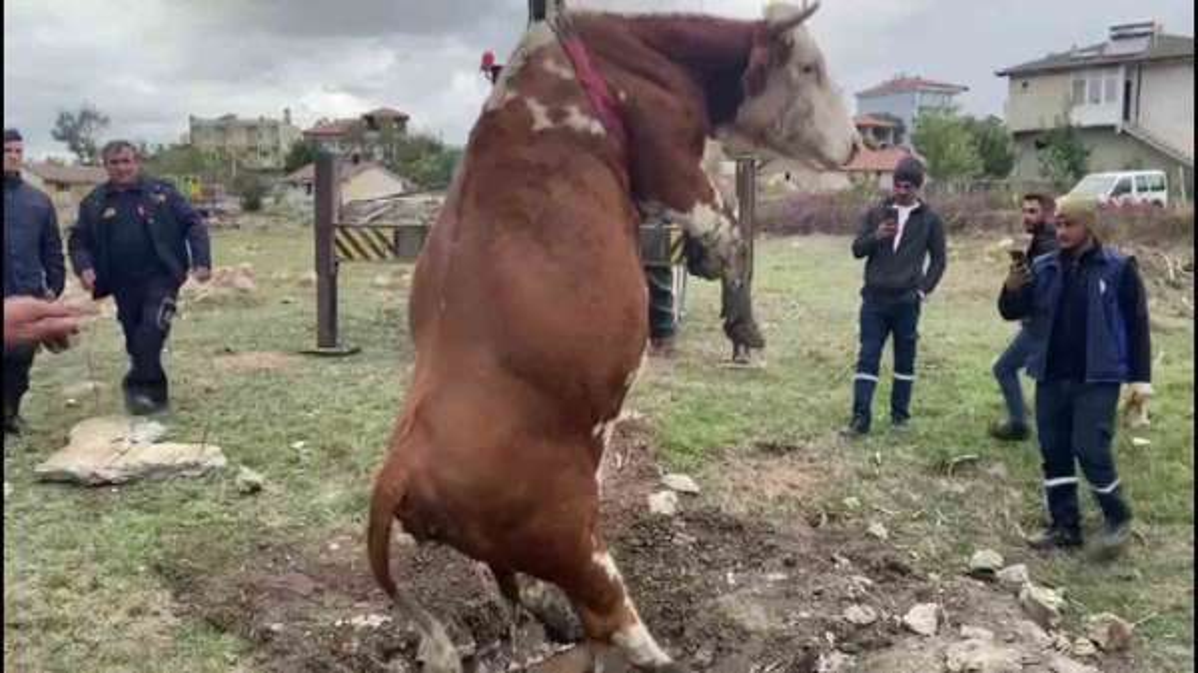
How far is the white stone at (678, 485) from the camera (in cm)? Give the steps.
Edges: (660, 479), (700, 487)
Actual size ~ 22.6 cm
Size in pixels = sqrt((700 - 660)**2 + (487 - 479)**2) = 41 px
Focal length ~ 1120 px
Depth = focal length * actual size / size in pixels = 1120 * 22.6 / 41 = 617.4 cm
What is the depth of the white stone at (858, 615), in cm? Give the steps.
Edges: (842, 614), (878, 615)
Actual size ~ 15.8 cm
Size in pixels = sqrt((878 - 842)**2 + (615 - 614)**2) = 36 px
Depth = focal length * actual size / size in pixels = 1120 * 15.8 / 36 = 491.6 cm
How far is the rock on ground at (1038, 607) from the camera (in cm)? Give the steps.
Edges: (1017, 595), (1063, 610)
Actual size ~ 22.5 cm
Size in pixels = sqrt((1063 - 1017)**2 + (610 - 595)**2) = 48 px
Depth = focal length * actual size / size in pixels = 1120 * 22.5 / 48 = 525.0 cm
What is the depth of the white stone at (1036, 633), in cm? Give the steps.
Edges: (1016, 620), (1051, 646)
Actual size ~ 18.2 cm
Size in pixels = sqrt((1051 - 1016)**2 + (646 - 620)**2) = 44 px
Depth = focal length * actual size / size in pixels = 1120 * 18.2 / 44 = 463.3 cm
